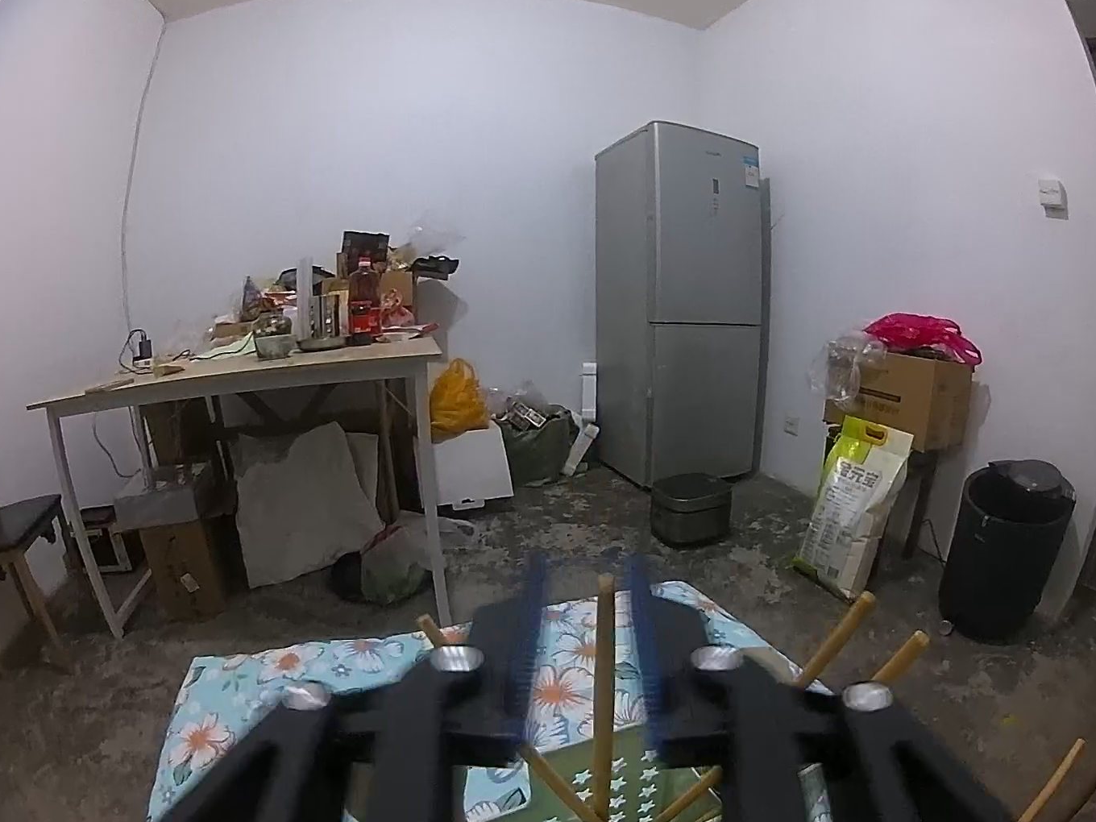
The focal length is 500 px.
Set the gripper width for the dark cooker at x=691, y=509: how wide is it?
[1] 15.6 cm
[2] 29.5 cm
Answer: [2] 29.5 cm
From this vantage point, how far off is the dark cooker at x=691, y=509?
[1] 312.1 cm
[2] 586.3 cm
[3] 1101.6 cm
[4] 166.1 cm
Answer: [4] 166.1 cm
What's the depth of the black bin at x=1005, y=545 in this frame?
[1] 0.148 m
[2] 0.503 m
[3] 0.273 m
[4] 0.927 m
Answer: [4] 0.927 m
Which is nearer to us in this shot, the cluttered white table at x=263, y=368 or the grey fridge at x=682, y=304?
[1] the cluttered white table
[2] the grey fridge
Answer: [1] the cluttered white table
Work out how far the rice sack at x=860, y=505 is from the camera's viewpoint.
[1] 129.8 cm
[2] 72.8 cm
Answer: [1] 129.8 cm
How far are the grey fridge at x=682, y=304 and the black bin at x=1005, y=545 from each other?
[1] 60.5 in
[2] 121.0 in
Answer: [1] 60.5 in
